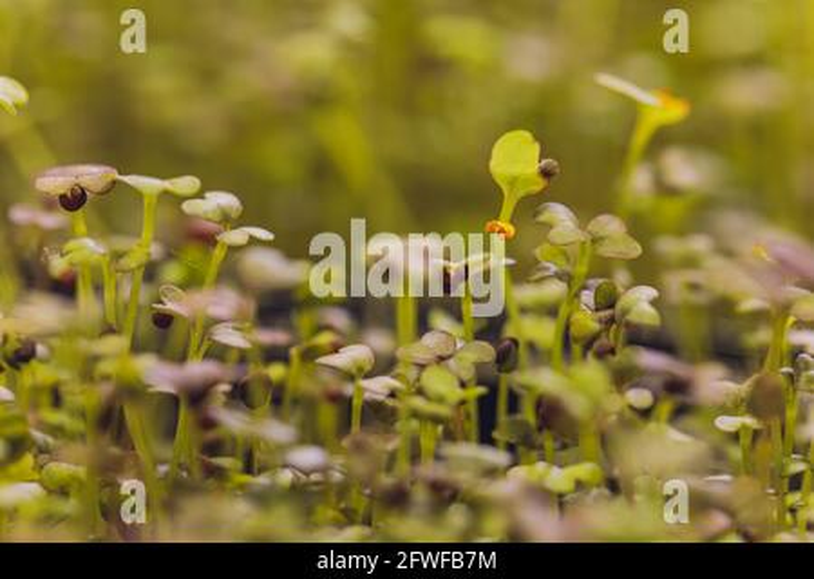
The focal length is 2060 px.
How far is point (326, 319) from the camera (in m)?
0.297
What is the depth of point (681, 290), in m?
0.316
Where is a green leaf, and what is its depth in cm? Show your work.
Position in the image: (163, 185)
Opposite edges: (118, 178), (199, 187)
Size in the image = √((199 − 118)² + (187 − 178)²) = 81 px
True size ≈ 1.1 cm
Distance = focal length × true size ÷ size in the image = 2060 × 1.1 ÷ 81 = 28.0 cm
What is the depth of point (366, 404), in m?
0.272
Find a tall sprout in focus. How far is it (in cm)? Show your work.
Position in the image: (516, 187)
Opposite edges: (520, 131), (520, 362)
Size in the image = 362 − 131 = 231 px
True size ≈ 3.0 cm
Distance = focal length × true size ÷ size in the image = 2060 × 3.0 ÷ 231 = 26.8 cm
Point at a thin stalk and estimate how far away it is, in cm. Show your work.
Position in the image: (471, 382)
Opposite edges: (465, 281), (474, 440)
Size in the image = √((474 − 465)² + (440 − 281)²) = 159 px
True size ≈ 2.3 cm
Distance = focal length × true size ÷ size in the image = 2060 × 2.3 ÷ 159 = 29.8 cm
